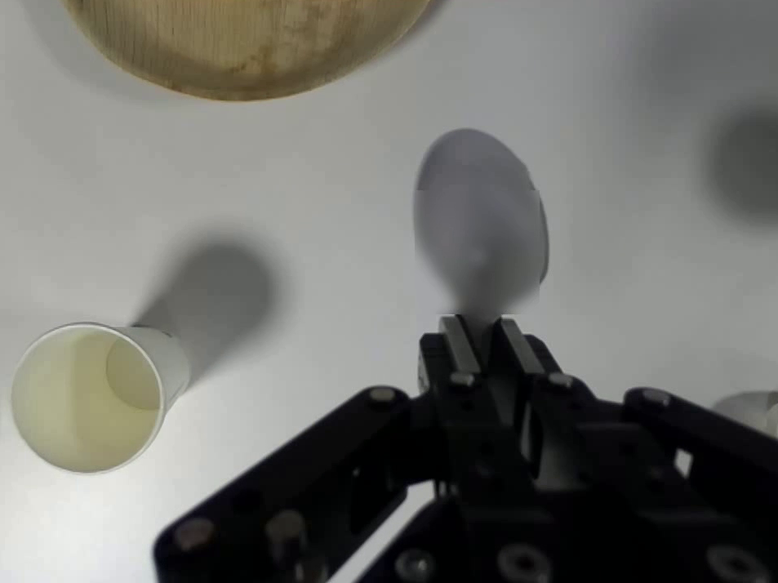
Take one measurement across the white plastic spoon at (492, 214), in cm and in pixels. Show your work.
Physical span ≈ 4.0 cm
Opposite edges: (423, 254), (536, 189)
Span in pixels = √((536 − 423)² + (254 − 189)²) = 130 px
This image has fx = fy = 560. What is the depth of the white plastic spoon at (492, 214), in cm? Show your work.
Depth = focal length × physical span ÷ span in pixels = 560 × 4.0 ÷ 130 = 17.2 cm
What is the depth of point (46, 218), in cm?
36.7
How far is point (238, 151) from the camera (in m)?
0.370
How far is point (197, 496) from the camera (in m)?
0.376
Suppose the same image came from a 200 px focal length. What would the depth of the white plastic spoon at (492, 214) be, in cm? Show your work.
Depth = focal length × physical span ÷ span in pixels = 200 × 4.0 ÷ 130 = 6.2 cm
